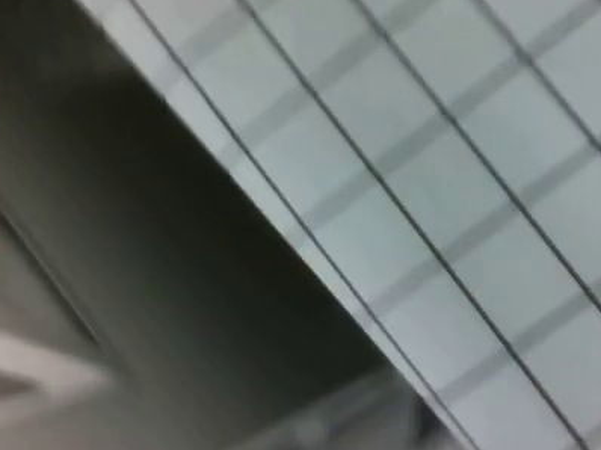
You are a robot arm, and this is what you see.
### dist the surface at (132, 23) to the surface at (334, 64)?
3.6 inches

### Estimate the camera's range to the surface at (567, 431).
14.3 inches

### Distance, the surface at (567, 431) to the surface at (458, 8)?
6.9 inches

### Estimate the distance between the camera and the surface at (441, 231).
14.4 inches

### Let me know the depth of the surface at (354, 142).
14.7 inches

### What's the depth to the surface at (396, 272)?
14.7 inches

